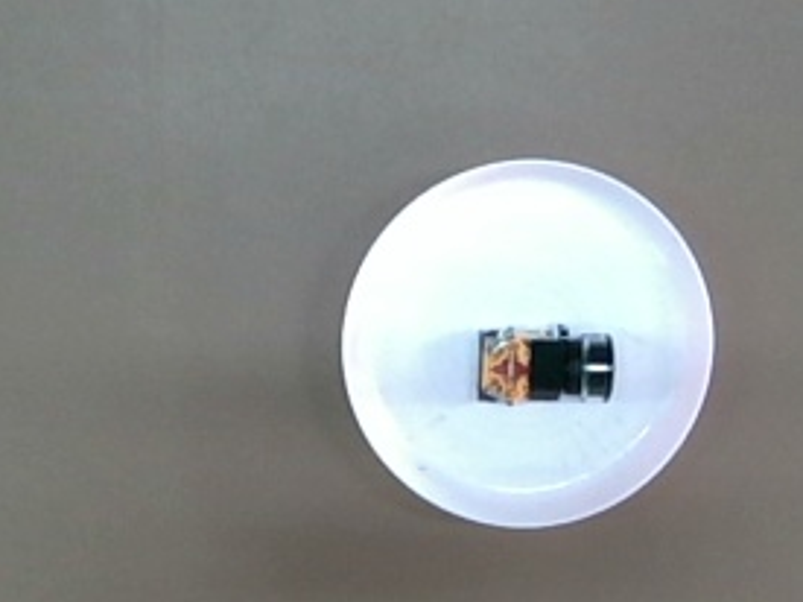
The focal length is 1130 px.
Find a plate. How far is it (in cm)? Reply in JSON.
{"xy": [512, 241], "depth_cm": 56.8}
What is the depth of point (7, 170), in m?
0.556
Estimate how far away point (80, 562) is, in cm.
59.4
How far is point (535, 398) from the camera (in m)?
0.559
